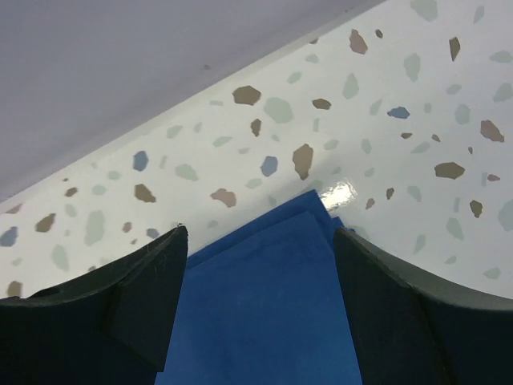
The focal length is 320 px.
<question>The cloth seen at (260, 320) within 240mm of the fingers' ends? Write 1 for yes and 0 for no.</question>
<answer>1</answer>
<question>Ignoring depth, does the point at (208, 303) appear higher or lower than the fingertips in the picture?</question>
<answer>lower</answer>
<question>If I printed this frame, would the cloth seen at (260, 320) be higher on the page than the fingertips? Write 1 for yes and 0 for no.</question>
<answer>0</answer>
